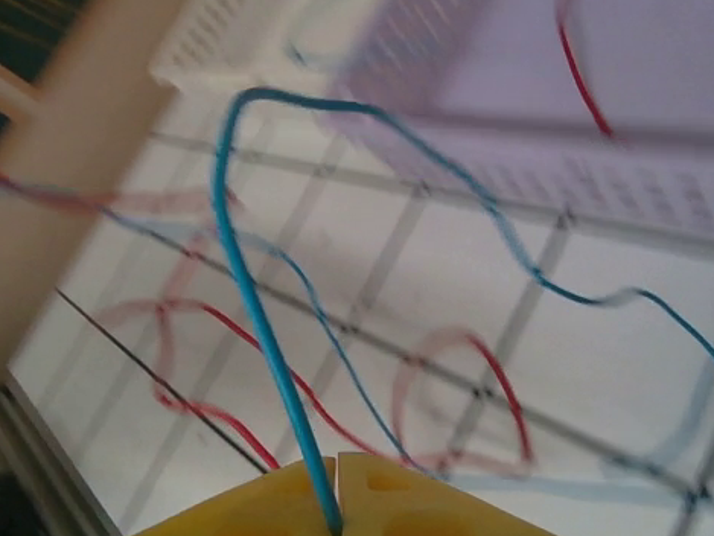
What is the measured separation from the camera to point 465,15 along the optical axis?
41.0 centimetres

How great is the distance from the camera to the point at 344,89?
0.36 metres

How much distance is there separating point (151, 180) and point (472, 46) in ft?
1.20

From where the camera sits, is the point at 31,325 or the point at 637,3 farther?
the point at 31,325

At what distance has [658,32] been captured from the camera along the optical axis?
332mm

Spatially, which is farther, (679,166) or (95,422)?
(95,422)

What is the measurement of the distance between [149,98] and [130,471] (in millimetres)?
477

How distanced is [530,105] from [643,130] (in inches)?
2.76

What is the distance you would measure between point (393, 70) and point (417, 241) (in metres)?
0.11

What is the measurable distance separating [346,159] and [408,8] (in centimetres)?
11.4

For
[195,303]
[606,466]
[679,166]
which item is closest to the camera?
[679,166]

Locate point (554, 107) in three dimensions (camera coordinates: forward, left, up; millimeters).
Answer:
(351, -113, 92)

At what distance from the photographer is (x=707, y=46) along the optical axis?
311 millimetres

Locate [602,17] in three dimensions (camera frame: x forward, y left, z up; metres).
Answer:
(0.359, -0.144, 0.147)

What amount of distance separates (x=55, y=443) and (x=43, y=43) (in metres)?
0.43

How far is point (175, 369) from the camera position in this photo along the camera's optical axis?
45.7cm

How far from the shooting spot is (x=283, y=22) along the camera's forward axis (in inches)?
23.43

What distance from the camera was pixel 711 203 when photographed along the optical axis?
234mm

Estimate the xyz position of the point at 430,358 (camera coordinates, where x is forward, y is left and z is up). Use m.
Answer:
(0.329, -0.039, -0.049)

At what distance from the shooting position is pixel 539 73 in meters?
0.37

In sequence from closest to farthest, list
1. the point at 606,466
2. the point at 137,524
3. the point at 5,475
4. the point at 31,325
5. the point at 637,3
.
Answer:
1. the point at 606,466
2. the point at 637,3
3. the point at 137,524
4. the point at 5,475
5. the point at 31,325

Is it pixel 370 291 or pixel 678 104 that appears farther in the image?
pixel 370 291

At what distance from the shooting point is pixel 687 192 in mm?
235
